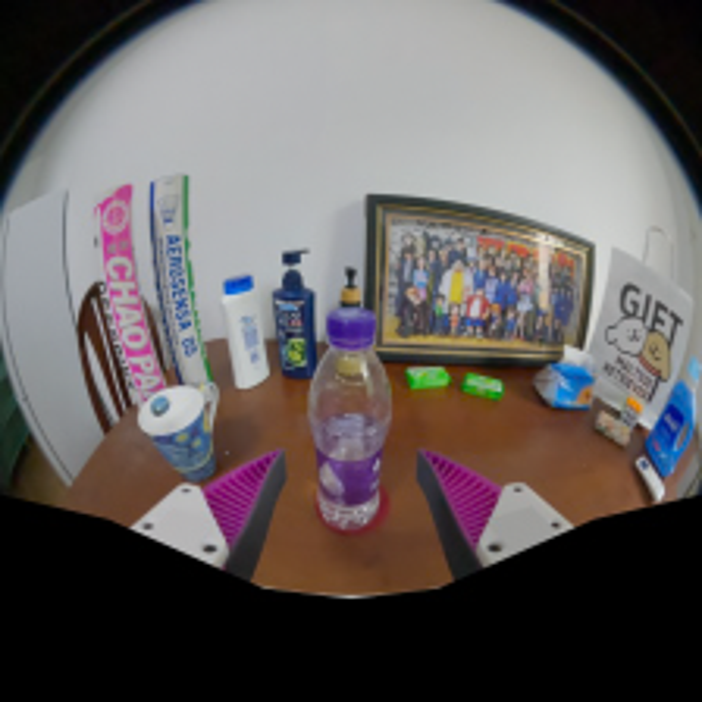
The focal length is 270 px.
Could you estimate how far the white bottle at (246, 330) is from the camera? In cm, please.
Roughly 44.9 centimetres

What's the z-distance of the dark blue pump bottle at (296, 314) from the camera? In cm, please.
Roughly 46.3 centimetres

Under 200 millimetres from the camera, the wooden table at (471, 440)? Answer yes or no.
No

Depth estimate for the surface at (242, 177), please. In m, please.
Roughly 0.500 metres

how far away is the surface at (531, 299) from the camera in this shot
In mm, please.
Roughly 530 millimetres

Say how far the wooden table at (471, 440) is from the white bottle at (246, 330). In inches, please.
Roughly 16.3 inches

